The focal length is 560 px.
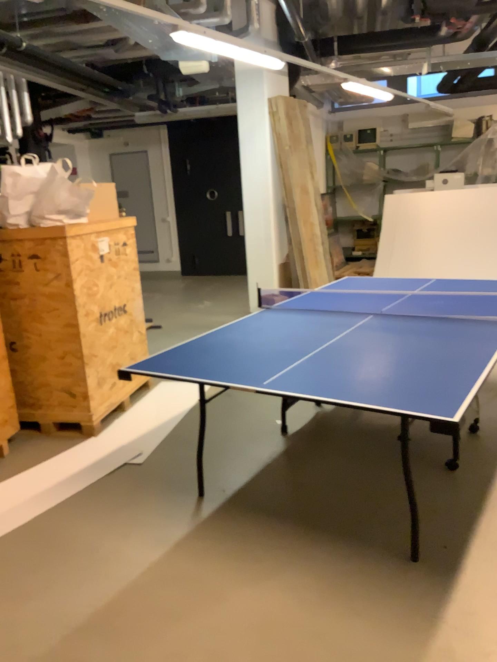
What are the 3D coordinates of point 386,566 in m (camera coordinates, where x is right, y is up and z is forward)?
(0.56, -0.98, 2.24)

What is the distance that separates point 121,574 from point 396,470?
1499 millimetres

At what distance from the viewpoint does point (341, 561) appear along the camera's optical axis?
2.28 meters

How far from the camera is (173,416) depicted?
12.7 ft

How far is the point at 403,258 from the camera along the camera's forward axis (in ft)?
16.4

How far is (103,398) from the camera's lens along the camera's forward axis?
3.87 meters

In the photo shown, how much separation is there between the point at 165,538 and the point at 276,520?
517mm

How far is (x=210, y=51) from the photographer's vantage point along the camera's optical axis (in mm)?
4430

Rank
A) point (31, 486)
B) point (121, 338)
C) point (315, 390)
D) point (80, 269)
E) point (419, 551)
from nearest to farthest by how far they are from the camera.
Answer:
1. point (315, 390)
2. point (419, 551)
3. point (31, 486)
4. point (80, 269)
5. point (121, 338)

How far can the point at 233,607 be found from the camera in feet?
6.78

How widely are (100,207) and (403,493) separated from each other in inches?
108

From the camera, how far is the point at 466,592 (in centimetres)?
207

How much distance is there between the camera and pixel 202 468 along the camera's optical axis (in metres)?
3.11

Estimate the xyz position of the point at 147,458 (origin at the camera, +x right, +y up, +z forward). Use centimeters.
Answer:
(-60, -80, 332)

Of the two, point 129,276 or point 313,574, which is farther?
point 129,276

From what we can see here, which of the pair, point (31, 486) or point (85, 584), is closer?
point (85, 584)

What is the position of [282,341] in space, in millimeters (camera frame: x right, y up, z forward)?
(176, -89, 2805)

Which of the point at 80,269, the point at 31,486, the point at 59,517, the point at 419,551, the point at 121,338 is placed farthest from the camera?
the point at 121,338

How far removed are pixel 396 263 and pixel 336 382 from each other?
3.07m

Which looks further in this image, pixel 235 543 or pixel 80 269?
pixel 80 269

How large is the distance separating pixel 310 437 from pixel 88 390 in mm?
1482

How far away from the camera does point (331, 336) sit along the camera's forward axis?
2828mm

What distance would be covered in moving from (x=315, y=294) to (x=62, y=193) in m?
1.73
